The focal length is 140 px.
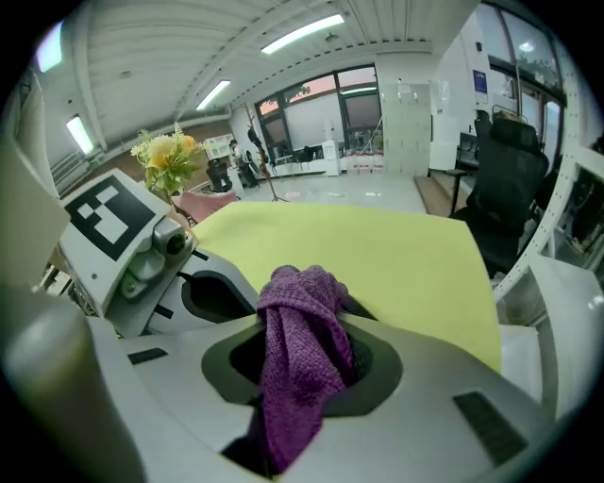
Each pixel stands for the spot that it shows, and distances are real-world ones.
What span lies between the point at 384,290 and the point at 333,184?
10.017ft

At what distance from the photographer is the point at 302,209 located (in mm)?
376

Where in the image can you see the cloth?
(302,349)

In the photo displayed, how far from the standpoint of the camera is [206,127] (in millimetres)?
3104

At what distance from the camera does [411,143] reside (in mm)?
1940

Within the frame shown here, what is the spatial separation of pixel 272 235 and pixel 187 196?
1.701 metres

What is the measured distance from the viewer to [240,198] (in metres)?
3.726

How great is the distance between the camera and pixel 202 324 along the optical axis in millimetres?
84

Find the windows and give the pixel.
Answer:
[330, 104]

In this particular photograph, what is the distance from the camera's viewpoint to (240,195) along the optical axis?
3.957 metres

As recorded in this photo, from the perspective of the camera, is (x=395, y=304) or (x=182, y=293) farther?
(x=395, y=304)

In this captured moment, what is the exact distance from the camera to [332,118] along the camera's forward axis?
2.812 m

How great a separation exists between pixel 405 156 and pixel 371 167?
2.663 feet

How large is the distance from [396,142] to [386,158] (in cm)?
38.0

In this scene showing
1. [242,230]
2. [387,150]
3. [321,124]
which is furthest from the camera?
[321,124]

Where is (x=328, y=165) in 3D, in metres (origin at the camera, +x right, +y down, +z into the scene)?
(0.615, -1.839, 3.205)

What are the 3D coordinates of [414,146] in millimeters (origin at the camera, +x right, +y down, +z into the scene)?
(2042, -1740, 1941)

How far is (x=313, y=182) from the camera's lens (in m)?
3.294

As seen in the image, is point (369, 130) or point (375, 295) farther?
point (369, 130)
